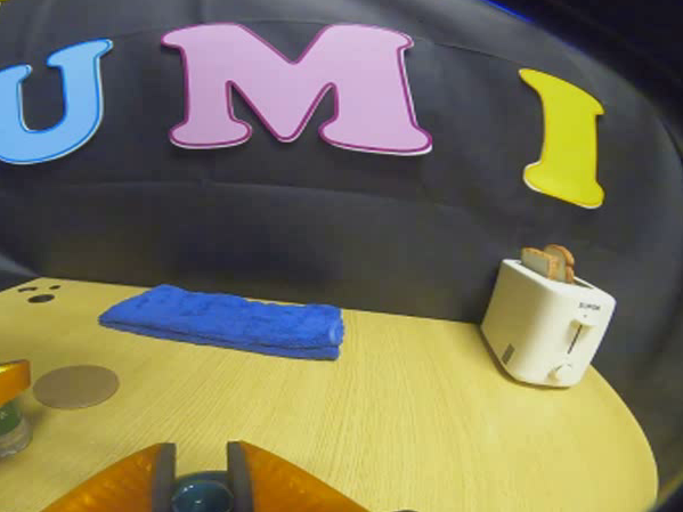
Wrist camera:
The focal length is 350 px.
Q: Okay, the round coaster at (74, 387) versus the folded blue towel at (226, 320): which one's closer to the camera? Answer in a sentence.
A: Out of the round coaster at (74, 387) and the folded blue towel at (226, 320), closest to the camera is the round coaster.
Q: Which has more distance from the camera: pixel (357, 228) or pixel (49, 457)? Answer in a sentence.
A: In terms of distance to the camera, between pixel (49, 457) and pixel (357, 228) the larger belongs to pixel (357, 228).
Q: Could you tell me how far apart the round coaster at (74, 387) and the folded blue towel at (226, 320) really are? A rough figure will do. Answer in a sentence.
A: The straight-line distance between the round coaster at (74, 387) and the folded blue towel at (226, 320) is 24cm.
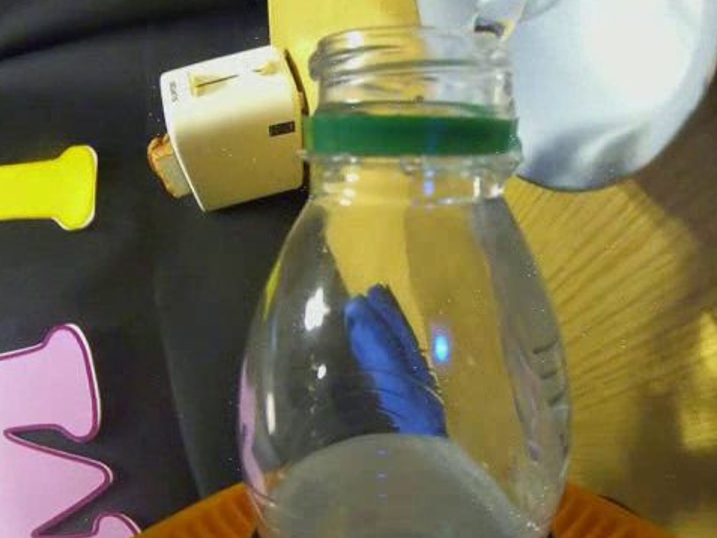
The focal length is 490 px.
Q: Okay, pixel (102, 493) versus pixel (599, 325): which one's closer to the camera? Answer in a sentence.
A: Out of pixel (102, 493) and pixel (599, 325), closest to the camera is pixel (599, 325).
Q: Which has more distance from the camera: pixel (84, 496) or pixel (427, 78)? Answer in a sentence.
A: In terms of distance to the camera, between pixel (427, 78) and pixel (84, 496) the larger belongs to pixel (84, 496).
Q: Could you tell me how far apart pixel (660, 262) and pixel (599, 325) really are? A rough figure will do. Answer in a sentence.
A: The straight-line distance between pixel (660, 262) and pixel (599, 325) is 4cm.
